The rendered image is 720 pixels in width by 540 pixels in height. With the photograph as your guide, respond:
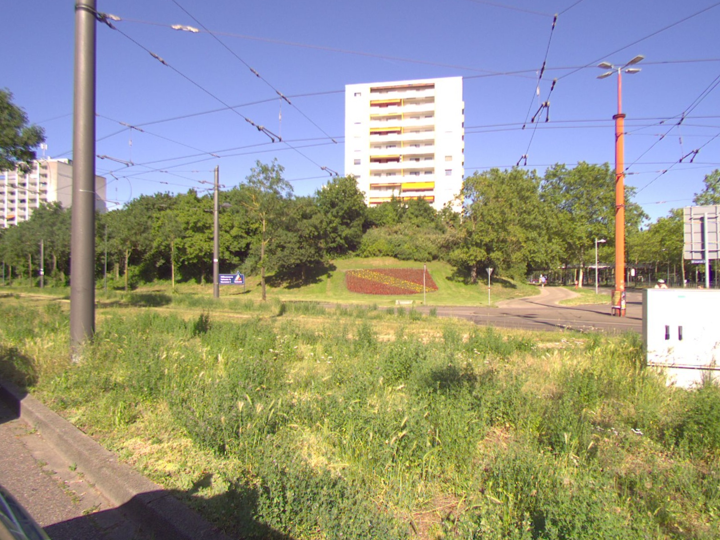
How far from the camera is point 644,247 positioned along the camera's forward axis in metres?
74.8

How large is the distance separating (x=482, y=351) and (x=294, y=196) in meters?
19.6

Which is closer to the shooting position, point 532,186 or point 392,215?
point 392,215

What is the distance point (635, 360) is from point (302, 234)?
3809cm

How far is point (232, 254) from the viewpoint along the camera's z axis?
200 ft

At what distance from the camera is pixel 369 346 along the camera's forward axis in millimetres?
8662

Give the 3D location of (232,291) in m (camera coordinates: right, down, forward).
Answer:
(-13.96, 2.27, 51.17)

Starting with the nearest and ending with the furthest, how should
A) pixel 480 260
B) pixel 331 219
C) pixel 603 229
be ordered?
1. pixel 480 260
2. pixel 331 219
3. pixel 603 229

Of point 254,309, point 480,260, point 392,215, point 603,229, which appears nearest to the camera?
point 254,309

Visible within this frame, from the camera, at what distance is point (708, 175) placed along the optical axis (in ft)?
176

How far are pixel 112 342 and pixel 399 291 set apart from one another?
1450 inches

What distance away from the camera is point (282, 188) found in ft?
79.8

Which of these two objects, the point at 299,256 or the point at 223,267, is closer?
the point at 299,256

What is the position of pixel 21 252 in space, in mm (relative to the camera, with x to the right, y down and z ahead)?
(-41593, -2153, 58012)

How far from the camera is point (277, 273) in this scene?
175 ft

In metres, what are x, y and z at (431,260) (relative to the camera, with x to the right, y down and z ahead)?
(8.30, -0.99, 53.36)

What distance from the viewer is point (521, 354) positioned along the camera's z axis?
9102 millimetres

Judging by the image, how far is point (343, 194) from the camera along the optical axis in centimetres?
5249

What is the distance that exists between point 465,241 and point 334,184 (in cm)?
1697

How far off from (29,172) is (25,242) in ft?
170

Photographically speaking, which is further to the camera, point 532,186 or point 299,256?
point 532,186

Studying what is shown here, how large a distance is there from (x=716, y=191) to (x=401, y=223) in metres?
36.8

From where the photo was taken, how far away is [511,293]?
47469 millimetres
